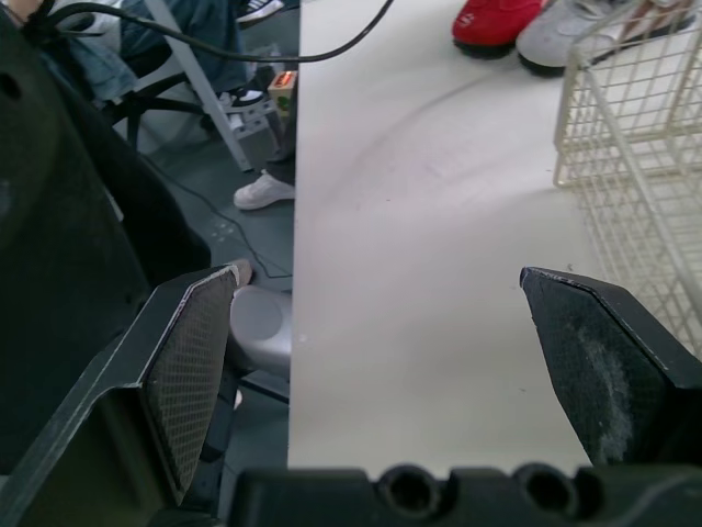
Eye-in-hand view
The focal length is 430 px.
Of pixel (248, 473) and pixel (585, 368), the more distant from the viewpoint is pixel (585, 368).
As for pixel (463, 225) and pixel (195, 326), the farther away is pixel (463, 225).
Looking at pixel (681, 347) and pixel (672, 114), what sits nearer the lens is pixel (681, 347).
The camera is separated from pixel (385, 113) by 16.0 in.
